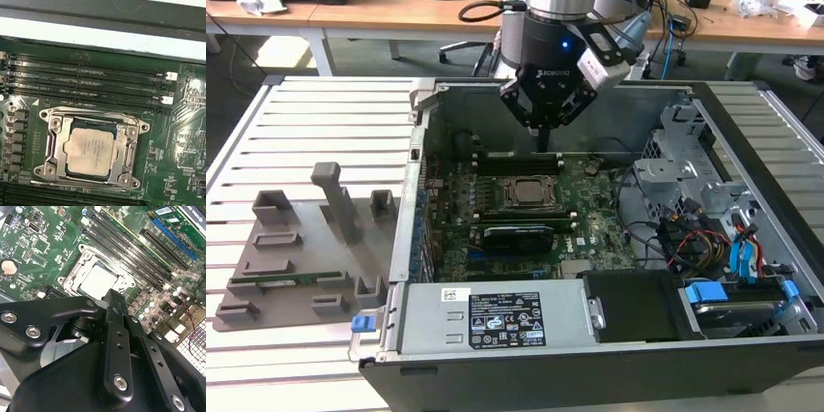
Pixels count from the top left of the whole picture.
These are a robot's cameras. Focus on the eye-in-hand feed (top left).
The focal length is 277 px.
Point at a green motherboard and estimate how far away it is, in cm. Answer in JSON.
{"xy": [193, 151], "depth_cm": 26.3}
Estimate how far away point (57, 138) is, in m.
0.261
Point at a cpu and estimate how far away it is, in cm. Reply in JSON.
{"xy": [92, 152], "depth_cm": 25.8}
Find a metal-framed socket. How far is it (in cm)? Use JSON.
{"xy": [55, 151], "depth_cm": 26.2}
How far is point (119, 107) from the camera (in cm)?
25.8
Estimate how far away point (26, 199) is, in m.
0.274
